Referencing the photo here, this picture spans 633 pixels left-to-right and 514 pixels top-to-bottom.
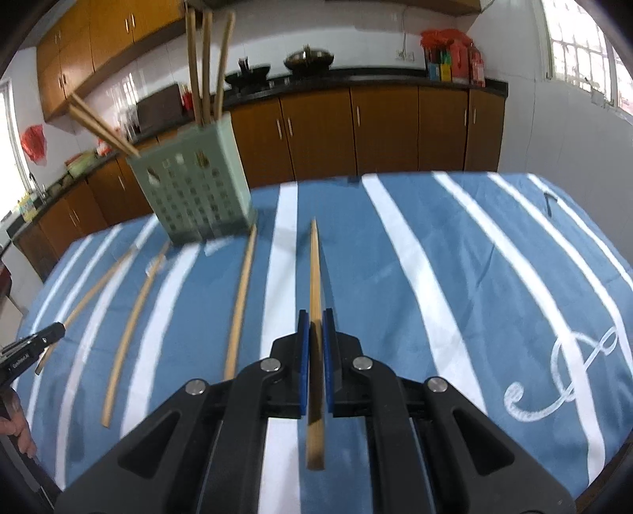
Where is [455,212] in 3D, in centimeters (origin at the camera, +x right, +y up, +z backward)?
(18.9, 6.1, -28.5)

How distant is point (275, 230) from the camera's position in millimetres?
301

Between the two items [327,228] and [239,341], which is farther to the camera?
[327,228]

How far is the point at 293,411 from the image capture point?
0.061 metres

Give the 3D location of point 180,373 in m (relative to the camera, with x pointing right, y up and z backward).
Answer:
(-0.115, -0.099, -0.167)

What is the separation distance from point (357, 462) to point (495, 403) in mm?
106

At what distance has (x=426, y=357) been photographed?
15.6cm

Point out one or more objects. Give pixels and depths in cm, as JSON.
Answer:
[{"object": "bench", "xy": [475, 257], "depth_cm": 22.1}, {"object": "green holder", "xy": [193, 189], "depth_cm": 25.6}]

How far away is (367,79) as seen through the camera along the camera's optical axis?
1.046m

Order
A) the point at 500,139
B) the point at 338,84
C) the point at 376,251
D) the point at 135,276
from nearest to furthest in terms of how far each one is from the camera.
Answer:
the point at 376,251, the point at 135,276, the point at 338,84, the point at 500,139

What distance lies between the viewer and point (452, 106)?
1.131 metres

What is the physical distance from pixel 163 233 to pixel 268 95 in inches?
43.40

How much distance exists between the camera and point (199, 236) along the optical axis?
30.3 centimetres

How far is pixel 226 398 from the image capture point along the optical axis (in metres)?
0.064

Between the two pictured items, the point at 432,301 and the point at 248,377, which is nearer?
the point at 248,377

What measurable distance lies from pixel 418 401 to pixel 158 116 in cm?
218.5

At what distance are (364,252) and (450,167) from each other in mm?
1602

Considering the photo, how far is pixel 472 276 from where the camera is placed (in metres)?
0.203
